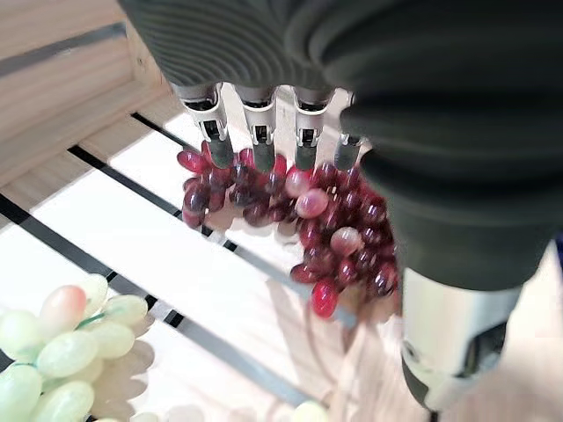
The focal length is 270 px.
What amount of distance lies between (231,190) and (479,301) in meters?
0.222

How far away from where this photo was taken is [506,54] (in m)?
0.041

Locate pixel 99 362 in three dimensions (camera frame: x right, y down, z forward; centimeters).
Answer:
(-12.0, 8.6, 17.6)

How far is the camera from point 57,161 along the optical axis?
0.242m

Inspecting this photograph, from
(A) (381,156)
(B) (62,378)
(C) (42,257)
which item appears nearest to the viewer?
(A) (381,156)

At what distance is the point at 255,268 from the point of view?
0.777ft

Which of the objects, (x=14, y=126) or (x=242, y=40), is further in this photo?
(x=14, y=126)

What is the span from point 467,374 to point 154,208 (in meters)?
0.241

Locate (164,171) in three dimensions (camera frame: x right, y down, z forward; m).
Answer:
(-0.117, -0.054, 0.262)

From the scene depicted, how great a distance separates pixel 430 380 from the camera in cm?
8.1

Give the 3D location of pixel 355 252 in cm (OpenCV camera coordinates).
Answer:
(5.6, 2.0, 22.8)

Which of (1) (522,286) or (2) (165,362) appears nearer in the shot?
(1) (522,286)

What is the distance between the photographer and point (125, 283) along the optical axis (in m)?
0.205

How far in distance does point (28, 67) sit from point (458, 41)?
293mm

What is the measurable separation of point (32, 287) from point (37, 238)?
0.039 metres

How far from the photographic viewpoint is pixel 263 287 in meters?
0.231

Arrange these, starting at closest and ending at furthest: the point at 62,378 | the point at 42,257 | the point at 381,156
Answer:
the point at 381,156, the point at 62,378, the point at 42,257

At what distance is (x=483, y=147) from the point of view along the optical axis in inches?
1.89

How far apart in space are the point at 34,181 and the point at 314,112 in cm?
24.1

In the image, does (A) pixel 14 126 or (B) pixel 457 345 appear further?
(A) pixel 14 126

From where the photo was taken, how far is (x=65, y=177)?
0.773ft

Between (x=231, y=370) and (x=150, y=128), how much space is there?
24.6 centimetres

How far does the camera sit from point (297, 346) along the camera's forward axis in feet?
0.709
